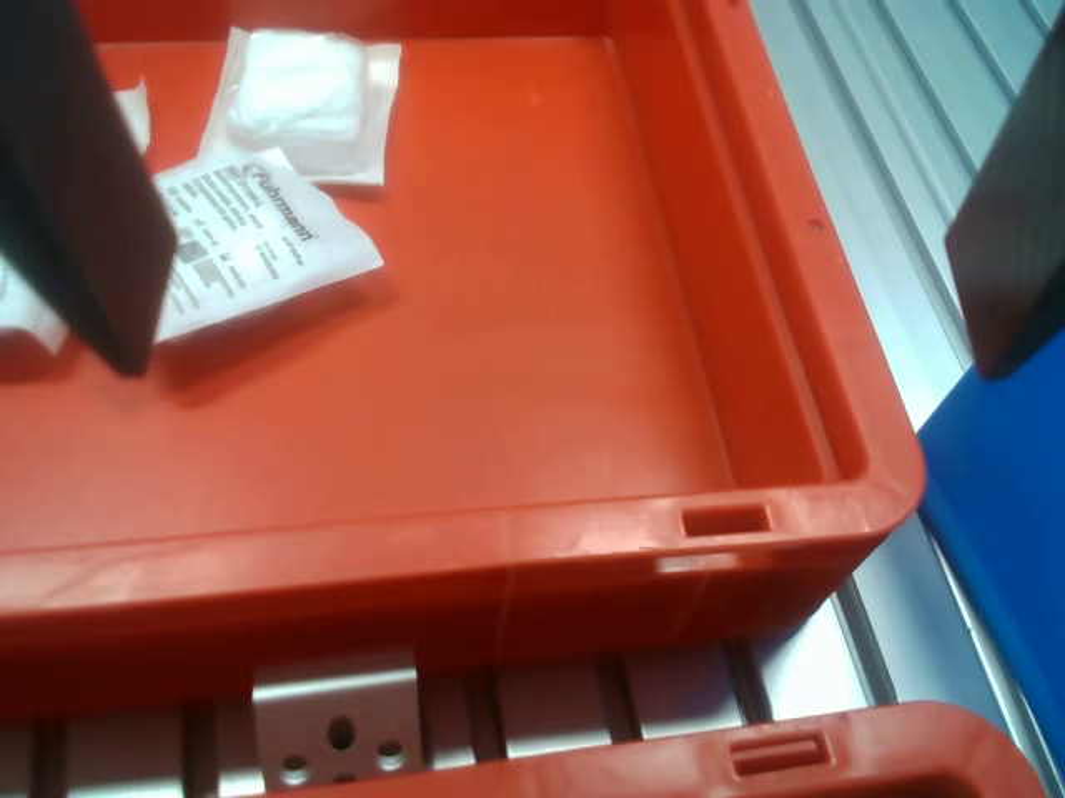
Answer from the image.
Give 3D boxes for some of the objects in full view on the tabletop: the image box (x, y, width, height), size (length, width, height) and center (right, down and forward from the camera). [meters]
1. metal bracket: [253, 652, 170, 139], [0.040, 0.026, 0.039], [-0.050, 0.087, 0.269] m

